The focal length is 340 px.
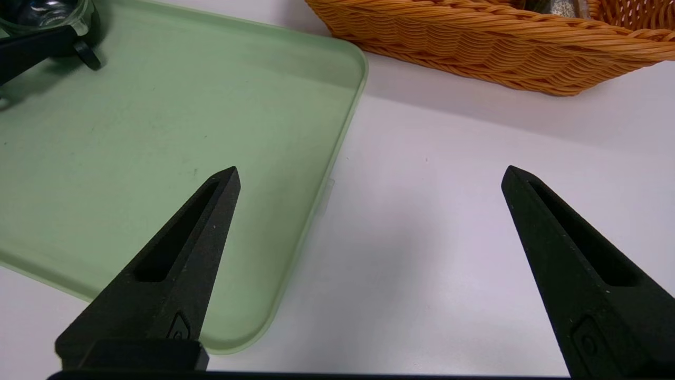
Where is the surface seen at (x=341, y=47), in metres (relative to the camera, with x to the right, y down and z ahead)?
(0.001, -0.131, 0.308)

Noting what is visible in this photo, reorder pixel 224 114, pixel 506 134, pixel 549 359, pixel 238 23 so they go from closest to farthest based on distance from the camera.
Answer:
1. pixel 549 359
2. pixel 506 134
3. pixel 224 114
4. pixel 238 23

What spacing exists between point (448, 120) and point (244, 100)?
176mm

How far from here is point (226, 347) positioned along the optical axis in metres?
0.228

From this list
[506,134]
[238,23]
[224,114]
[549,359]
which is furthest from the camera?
[238,23]

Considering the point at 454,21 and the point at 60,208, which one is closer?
the point at 454,21

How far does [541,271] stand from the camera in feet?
0.299

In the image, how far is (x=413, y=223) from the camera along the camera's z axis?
25.1cm

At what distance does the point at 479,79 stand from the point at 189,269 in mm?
291

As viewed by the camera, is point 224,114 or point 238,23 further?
point 238,23

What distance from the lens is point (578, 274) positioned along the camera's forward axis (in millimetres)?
75

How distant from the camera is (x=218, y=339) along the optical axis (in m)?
0.230

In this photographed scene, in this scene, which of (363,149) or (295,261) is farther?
(363,149)

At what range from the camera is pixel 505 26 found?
20.8 centimetres

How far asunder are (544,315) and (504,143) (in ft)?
0.423

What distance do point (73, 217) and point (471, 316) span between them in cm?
31.0

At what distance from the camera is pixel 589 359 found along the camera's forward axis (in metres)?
0.072

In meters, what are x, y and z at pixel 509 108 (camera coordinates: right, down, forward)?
(0.141, -0.070, 0.283)

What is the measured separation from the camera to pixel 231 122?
0.295 meters

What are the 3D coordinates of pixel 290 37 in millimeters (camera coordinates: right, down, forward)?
(-47, -146, 321)

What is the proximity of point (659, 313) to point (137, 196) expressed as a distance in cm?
30.8

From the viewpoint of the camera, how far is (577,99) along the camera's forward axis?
28.1cm

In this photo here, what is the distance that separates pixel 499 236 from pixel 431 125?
10.2 cm
